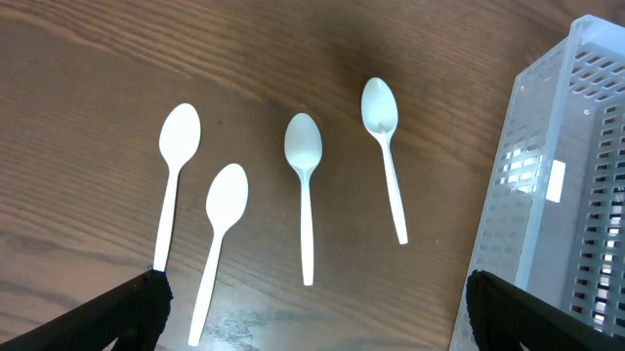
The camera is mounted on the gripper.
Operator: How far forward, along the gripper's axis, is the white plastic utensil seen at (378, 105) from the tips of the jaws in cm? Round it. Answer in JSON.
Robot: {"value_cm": 25}
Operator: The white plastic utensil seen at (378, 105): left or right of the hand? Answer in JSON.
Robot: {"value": "right"}
